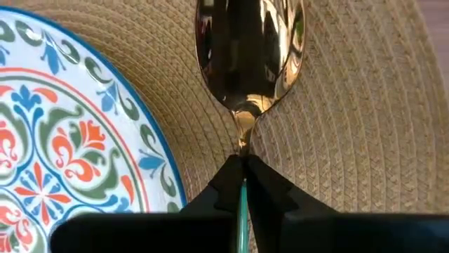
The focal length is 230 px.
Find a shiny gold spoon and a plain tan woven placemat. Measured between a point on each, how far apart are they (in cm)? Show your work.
Shiny gold spoon: pixel (249, 53), depth ≈ 9.1 cm
Plain tan woven placemat: pixel (365, 126), depth ≈ 9.3 cm
Difference across the image ≈ 5.6 cm
Depth difference = 9.3 − 9.1 = 0.2 cm
Distance = √(difference across the image² + depth difference²) = √(5.6² + 0.2²) = 5.6 cm
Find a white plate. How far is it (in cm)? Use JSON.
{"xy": [64, 133], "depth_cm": 12.7}
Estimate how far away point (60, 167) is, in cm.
13.4
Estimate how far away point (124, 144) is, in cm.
11.6
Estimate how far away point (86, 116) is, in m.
0.119
